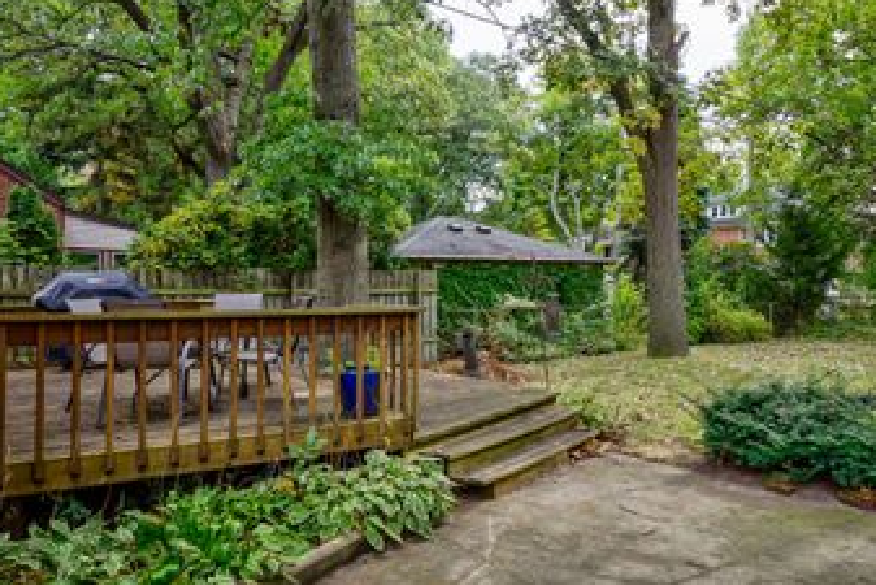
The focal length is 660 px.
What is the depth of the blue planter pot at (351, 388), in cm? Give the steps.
Endpoints: (354, 366), (354, 417)
True size ≈ 36.3 cm
Size in pixels = 417 − 366 = 51 px
Depth = focal length × true size ÷ size in pixels = 660 × 36.3 ÷ 51 = 469.8 cm
